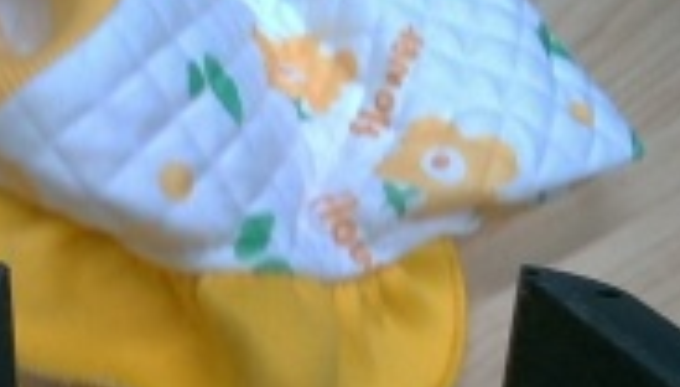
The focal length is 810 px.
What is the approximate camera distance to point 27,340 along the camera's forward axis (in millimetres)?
134

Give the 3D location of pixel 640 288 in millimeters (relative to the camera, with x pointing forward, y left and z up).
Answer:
(198, -67, -22)

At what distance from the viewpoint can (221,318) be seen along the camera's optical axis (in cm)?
13.5

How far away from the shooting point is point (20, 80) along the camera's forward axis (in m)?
0.130

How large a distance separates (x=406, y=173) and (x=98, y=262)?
63 millimetres

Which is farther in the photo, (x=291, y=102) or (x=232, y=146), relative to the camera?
(x=291, y=102)

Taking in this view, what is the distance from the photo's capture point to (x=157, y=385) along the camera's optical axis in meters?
0.134

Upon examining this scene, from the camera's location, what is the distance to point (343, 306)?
15.3 centimetres

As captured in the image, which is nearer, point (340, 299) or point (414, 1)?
point (340, 299)

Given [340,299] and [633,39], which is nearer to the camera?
[340,299]

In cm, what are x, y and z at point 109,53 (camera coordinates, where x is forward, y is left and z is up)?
(13.7, 4.0, 2.4)

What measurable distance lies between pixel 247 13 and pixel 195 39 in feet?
0.145

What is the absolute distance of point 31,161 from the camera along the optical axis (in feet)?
0.429

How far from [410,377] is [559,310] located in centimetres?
7.4

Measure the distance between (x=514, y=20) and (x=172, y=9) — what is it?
0.086 m

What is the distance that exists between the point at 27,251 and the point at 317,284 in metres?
0.053

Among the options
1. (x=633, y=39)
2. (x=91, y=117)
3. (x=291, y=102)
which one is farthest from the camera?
(x=633, y=39)

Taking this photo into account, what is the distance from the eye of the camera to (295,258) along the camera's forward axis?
14.9 centimetres

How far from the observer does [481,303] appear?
0.184m

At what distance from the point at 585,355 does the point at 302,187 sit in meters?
0.087

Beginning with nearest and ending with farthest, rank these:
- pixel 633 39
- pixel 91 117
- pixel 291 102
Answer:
pixel 91 117 < pixel 291 102 < pixel 633 39

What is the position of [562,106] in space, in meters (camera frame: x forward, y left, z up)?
(0.189, -0.047, 0.018)

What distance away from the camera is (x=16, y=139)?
0.426ft
